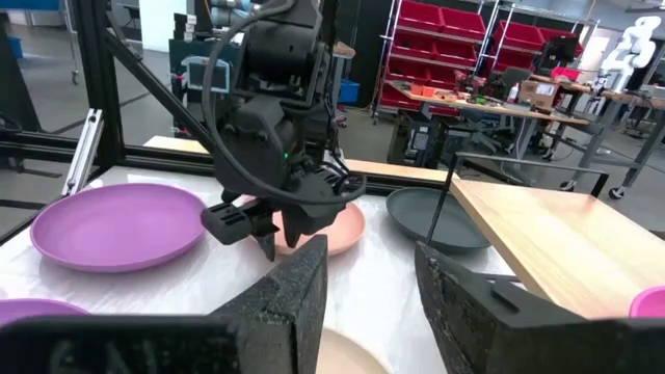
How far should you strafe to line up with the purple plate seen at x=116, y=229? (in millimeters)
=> left 299 millimeters
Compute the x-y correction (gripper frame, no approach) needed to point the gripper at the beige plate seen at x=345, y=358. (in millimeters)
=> left 1 millimeter, down 198 millimeters
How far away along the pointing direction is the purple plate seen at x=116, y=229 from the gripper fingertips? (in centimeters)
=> 29.8 centimeters
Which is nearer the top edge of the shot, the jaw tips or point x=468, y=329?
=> the jaw tips
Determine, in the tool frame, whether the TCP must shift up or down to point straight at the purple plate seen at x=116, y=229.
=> down
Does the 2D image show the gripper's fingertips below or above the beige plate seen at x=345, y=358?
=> above
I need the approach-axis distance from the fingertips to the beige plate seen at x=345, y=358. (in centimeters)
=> 13.7 centimeters
